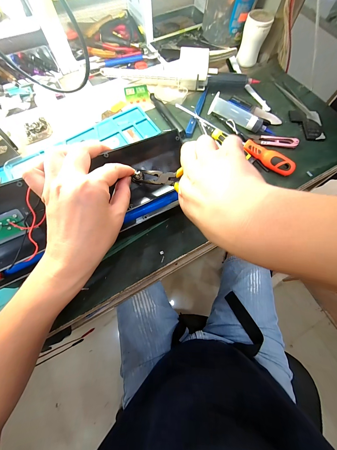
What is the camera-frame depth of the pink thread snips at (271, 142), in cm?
37.4
